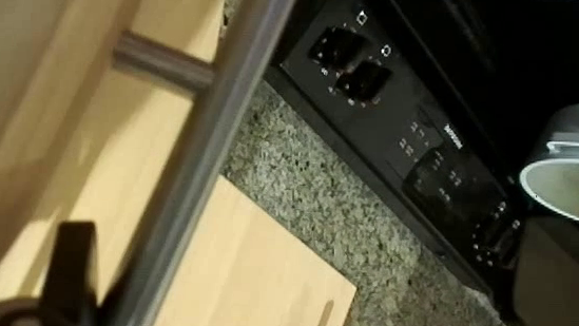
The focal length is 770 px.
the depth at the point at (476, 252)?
1335 millimetres
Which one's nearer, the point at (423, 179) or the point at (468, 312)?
the point at (423, 179)
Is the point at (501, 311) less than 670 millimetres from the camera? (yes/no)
no
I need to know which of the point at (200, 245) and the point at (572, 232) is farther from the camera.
the point at (200, 245)
